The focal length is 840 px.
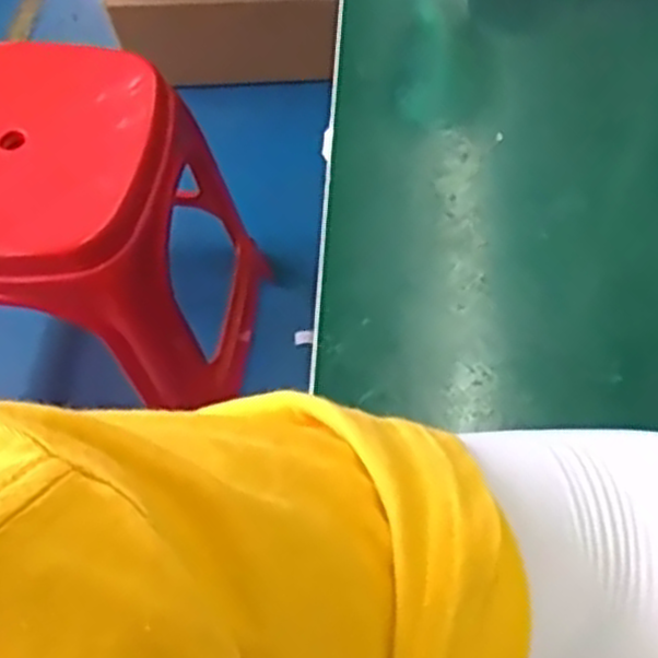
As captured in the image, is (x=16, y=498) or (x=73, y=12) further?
(x=73, y=12)

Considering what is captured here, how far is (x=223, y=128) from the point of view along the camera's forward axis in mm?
1488

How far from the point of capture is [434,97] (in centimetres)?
41.6

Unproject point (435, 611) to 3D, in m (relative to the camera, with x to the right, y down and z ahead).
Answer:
(0.025, 0.065, 0.200)

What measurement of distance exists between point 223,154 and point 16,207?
0.694 metres

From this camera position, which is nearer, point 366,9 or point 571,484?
point 571,484

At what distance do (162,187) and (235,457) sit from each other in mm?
705

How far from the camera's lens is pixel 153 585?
158 millimetres

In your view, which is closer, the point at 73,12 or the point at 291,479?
the point at 291,479

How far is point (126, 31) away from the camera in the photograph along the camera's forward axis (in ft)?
4.382

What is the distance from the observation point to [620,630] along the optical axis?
0.798 feet

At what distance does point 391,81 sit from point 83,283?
0.480 m

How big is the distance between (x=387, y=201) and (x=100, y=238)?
0.462 meters

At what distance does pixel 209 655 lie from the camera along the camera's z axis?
15.9cm

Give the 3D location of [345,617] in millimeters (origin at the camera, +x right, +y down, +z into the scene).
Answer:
(4, 62, 189)

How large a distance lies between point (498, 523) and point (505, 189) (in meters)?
0.213

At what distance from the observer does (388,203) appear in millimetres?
394

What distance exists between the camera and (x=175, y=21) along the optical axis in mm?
1348

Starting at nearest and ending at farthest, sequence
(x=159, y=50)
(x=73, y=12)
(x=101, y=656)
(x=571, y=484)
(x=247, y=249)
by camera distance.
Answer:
(x=101, y=656) < (x=571, y=484) < (x=247, y=249) < (x=159, y=50) < (x=73, y=12)

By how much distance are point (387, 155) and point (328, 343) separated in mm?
103

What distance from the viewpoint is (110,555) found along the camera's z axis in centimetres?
15.6

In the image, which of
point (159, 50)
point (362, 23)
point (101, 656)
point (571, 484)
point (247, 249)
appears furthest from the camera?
point (159, 50)

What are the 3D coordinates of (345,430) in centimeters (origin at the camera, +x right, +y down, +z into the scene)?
(0.5, 2.7, 23.3)
